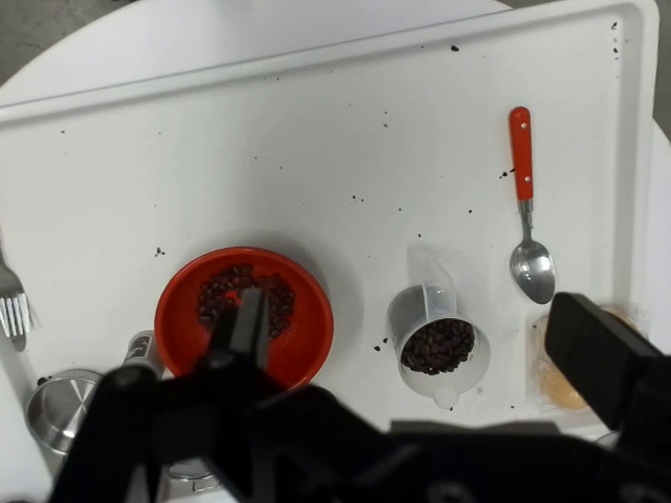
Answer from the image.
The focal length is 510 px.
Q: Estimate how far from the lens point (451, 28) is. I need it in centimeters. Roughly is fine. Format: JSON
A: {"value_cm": 43}
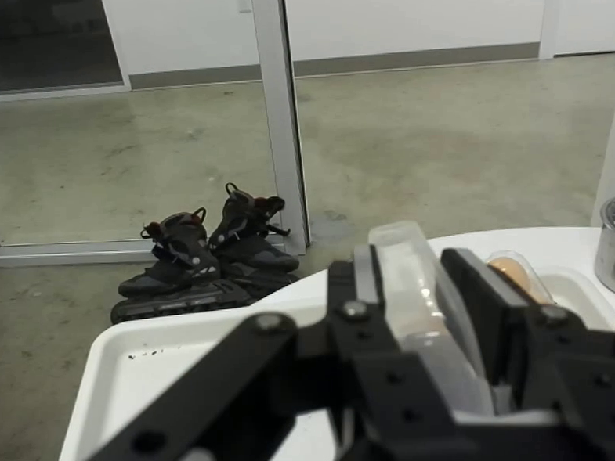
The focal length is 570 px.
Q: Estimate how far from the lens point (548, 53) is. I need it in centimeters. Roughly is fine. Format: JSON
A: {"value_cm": 346}
